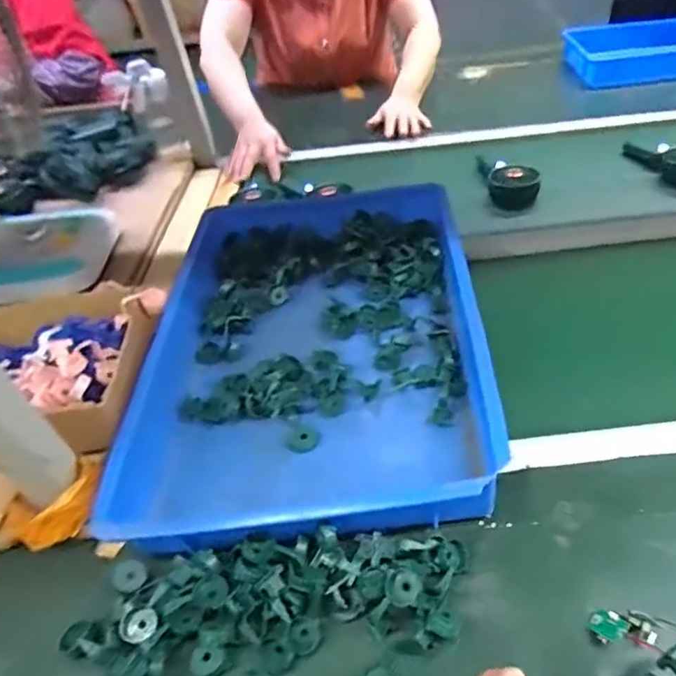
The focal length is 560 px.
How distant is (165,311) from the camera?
73.0 cm

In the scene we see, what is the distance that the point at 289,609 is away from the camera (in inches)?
18.35

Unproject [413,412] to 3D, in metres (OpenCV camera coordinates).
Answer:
(0.088, 0.085, 0.609)

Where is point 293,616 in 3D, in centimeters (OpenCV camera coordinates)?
(-3.4, 23.6, 46.4)

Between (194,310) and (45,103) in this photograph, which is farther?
(45,103)

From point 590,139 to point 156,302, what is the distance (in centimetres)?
84.1

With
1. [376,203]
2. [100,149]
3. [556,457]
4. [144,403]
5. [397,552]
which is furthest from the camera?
[100,149]

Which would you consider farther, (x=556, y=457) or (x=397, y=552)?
(x=556, y=457)

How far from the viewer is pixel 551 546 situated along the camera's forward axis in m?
0.47

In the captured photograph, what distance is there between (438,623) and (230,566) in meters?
0.19

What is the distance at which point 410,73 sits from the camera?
124.0cm

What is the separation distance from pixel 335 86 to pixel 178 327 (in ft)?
2.84

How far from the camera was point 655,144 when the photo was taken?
96.3 centimetres

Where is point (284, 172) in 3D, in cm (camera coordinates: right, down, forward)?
(-9.0, -31.1, 110.8)

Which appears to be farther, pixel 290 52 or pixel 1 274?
pixel 290 52

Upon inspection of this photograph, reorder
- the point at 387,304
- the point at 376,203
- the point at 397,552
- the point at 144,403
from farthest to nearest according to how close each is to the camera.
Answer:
the point at 376,203 → the point at 387,304 → the point at 144,403 → the point at 397,552

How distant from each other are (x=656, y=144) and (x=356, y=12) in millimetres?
718

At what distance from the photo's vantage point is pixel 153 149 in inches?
44.51

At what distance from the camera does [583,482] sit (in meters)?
0.50

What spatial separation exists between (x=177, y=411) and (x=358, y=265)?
1.005 ft

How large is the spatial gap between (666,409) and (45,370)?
708mm

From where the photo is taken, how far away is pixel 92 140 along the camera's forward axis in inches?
48.81

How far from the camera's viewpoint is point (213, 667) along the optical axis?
0.46m
